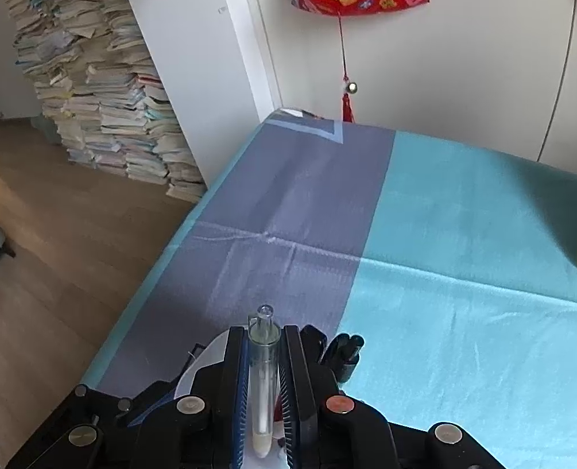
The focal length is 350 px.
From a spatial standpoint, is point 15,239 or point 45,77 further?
point 15,239

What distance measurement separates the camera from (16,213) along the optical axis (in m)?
1.31

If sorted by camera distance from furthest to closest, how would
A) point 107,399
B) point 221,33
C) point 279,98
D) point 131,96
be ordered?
point 131,96
point 279,98
point 221,33
point 107,399

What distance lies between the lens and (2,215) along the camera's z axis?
4.375 ft

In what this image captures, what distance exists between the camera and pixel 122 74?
0.86 meters

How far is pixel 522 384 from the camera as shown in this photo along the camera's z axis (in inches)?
8.03

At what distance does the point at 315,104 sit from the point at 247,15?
0.731ft

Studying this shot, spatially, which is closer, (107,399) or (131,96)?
(107,399)

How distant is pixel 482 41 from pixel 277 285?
0.47 m

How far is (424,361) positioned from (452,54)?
0.47m

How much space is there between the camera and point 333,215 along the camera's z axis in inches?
13.04

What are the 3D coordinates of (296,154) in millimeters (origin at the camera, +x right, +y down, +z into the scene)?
(10, -91, 396)

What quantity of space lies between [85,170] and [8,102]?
5.169 ft

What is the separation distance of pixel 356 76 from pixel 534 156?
358 mm

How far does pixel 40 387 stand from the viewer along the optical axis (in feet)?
2.52

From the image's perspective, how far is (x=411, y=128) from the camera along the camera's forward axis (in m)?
0.61

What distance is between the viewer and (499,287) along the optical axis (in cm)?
25.7

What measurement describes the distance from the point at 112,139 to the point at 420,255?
47.33 inches

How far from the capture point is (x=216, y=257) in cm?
31.8

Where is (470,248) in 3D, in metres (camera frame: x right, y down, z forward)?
(0.162, 0.012, 0.284)

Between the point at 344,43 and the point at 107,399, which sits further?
the point at 344,43

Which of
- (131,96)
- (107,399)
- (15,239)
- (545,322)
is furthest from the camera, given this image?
(15,239)

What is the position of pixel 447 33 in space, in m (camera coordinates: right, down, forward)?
(0.249, -0.309, 0.441)
